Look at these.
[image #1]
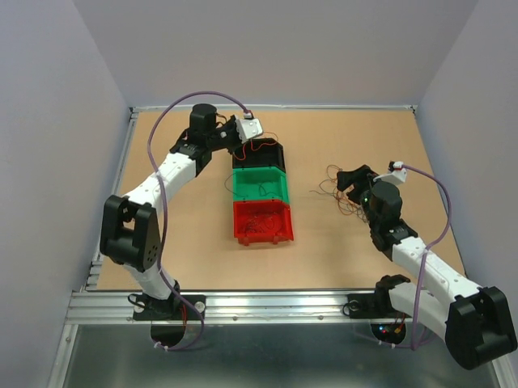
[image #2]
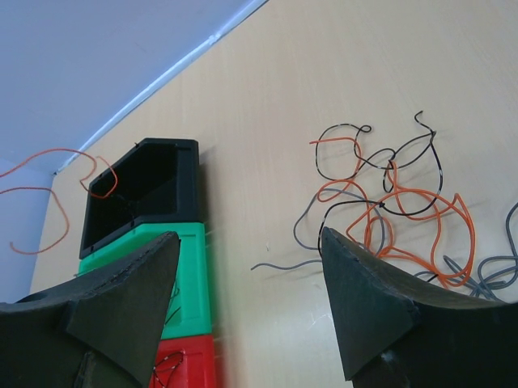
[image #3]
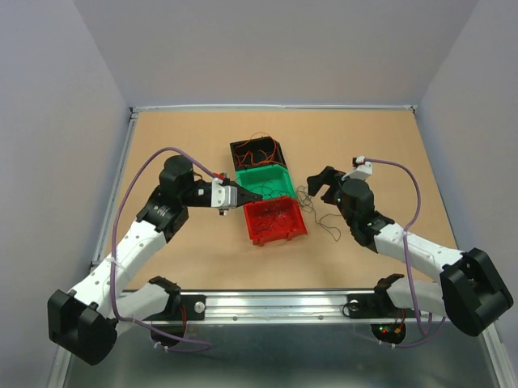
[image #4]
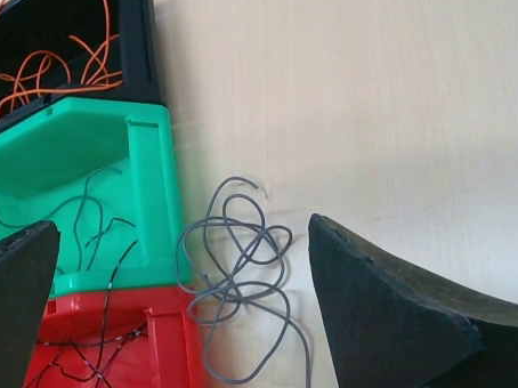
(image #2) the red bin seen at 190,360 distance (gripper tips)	20.9 cm
